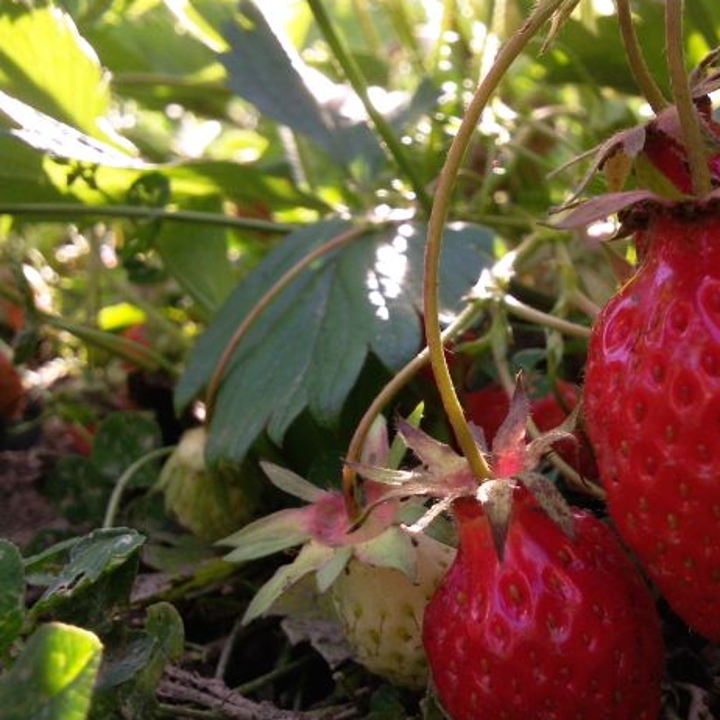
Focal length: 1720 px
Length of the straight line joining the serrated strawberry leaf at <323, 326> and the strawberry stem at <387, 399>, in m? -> 0.044
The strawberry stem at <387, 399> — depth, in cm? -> 18.5
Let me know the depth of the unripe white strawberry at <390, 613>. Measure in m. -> 0.185
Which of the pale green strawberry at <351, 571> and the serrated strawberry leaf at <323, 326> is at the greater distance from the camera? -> serrated strawberry leaf
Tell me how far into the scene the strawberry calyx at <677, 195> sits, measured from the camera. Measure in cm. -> 16.5
